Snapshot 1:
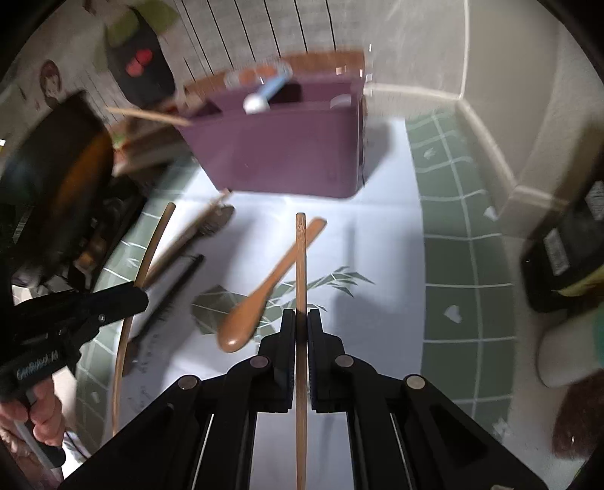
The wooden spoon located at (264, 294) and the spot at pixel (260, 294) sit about 4 mm from each other.
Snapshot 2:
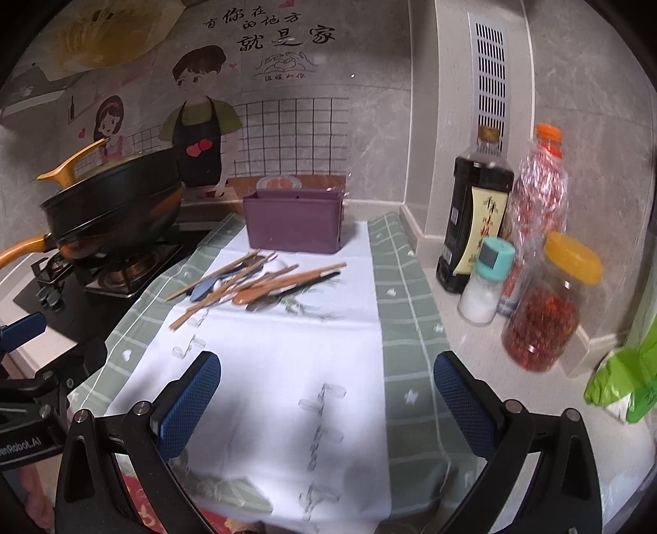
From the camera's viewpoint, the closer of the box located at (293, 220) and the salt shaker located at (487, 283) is the salt shaker.
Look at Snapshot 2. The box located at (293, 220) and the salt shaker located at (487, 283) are 336 mm apart.
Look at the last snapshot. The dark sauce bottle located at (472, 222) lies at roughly 307 mm from the camera.
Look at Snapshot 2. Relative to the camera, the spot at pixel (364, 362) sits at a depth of 264 mm.
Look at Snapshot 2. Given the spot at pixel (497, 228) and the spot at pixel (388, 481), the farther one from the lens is the spot at pixel (497, 228).
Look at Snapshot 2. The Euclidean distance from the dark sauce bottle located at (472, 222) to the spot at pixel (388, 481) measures 327 mm.
